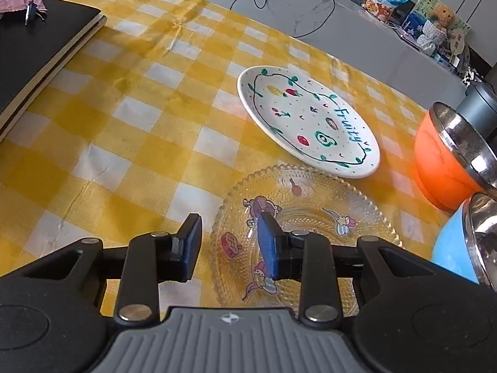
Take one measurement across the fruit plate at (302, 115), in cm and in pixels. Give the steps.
Actual size ≈ 14.4 cm
Opposite edges: (246, 69), (373, 173)
Apparent size = √((373 - 246)² + (173 - 69)²) = 164 px
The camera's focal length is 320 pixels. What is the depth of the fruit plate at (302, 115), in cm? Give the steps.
Depth = focal length × actual size / apparent size = 320 × 14.4 / 164 = 28.1 cm
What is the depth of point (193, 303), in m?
0.140
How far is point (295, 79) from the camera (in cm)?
31.4
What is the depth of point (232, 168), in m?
0.212
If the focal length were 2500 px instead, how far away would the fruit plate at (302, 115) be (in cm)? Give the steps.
Depth = focal length × actual size / apparent size = 2500 × 14.4 / 164 = 219.5 cm
